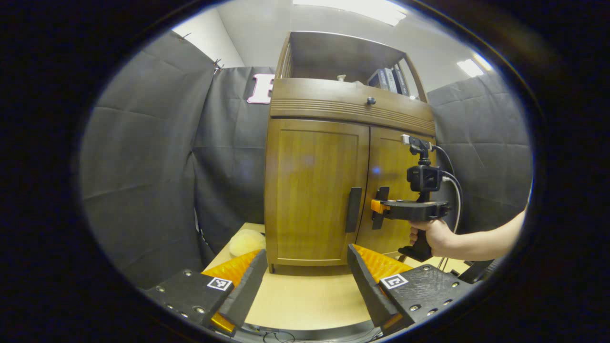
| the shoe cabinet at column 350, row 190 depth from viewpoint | 0.42 m |
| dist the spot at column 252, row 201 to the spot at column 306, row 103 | 0.76 m |
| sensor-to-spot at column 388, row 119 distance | 0.40 m |
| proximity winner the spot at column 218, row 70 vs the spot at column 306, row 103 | the spot at column 306, row 103 |
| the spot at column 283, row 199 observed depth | 0.42 m |
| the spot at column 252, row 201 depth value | 0.92 m |
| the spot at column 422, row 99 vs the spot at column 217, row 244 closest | the spot at column 422, row 99 |
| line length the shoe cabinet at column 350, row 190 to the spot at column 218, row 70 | 1.41 m |
